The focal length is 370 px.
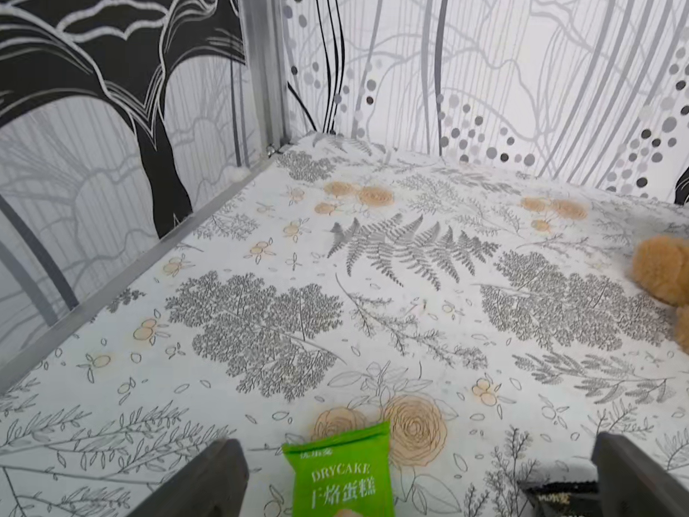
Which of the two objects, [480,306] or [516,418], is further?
[480,306]

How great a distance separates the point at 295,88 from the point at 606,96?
15.39 inches

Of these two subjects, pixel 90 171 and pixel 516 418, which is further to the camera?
pixel 90 171

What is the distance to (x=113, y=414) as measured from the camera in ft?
0.746

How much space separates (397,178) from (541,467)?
304mm

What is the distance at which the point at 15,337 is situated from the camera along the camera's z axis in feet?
1.000

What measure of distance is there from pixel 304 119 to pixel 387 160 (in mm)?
153

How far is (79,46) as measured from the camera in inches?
11.82

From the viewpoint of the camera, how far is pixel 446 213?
0.375 m

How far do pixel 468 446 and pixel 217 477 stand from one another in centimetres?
16.0

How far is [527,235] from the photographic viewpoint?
0.351m

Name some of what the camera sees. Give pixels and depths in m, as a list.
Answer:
- green packet [341,499]: 0.180 m

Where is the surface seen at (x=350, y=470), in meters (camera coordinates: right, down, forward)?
(0.005, 0.095, 0.188)

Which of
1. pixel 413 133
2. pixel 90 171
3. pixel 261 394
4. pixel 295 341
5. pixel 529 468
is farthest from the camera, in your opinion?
pixel 413 133

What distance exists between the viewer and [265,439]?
216 millimetres

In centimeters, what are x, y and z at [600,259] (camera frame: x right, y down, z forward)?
(24.4, 0.1, 32.2)

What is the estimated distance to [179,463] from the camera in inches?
8.17

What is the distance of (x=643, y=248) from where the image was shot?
0.935 feet
